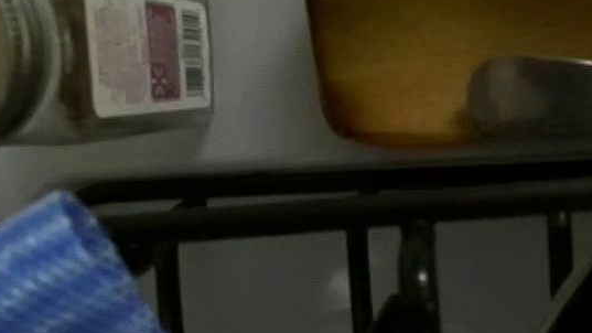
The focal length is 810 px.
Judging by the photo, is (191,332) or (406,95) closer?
(406,95)

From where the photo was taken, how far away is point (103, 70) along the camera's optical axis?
0.192m

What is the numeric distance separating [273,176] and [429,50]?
65 millimetres

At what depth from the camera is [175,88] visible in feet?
0.756

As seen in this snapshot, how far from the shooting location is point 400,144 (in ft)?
0.764

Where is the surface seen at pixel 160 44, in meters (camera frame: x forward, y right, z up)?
(0.222, -0.034, 0.031)

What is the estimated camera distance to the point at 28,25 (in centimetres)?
16.8

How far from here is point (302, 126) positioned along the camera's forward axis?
25.4 cm

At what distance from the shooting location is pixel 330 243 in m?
0.255

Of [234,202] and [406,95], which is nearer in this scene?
[406,95]

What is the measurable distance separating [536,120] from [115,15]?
111 mm

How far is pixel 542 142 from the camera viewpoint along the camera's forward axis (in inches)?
9.24

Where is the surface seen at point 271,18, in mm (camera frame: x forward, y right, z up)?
(254, -7, 45)

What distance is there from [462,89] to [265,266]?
3.38 inches

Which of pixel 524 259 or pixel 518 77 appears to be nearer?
pixel 518 77

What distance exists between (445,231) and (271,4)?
87 millimetres

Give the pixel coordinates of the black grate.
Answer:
(474, 200)

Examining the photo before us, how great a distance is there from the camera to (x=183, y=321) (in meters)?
0.271
